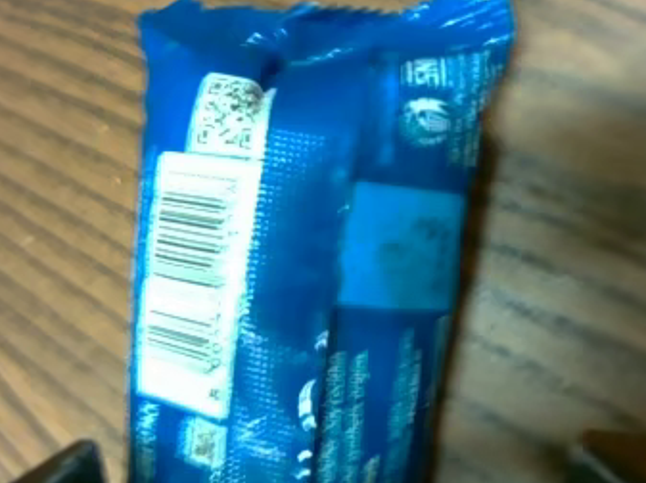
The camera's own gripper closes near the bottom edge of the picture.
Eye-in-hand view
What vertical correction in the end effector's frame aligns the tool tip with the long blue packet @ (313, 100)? up: 5.4 cm
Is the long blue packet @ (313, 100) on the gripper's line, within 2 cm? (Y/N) N
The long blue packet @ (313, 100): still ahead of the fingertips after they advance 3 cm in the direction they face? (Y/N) N
